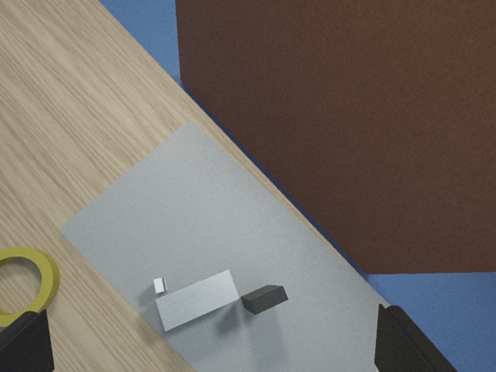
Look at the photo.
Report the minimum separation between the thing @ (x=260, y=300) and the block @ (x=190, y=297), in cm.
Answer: 1.0
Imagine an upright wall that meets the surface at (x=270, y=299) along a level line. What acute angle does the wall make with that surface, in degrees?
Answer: 90
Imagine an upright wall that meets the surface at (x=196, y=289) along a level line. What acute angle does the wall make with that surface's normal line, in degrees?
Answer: 0
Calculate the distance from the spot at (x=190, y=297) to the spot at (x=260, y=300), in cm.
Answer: 9.5
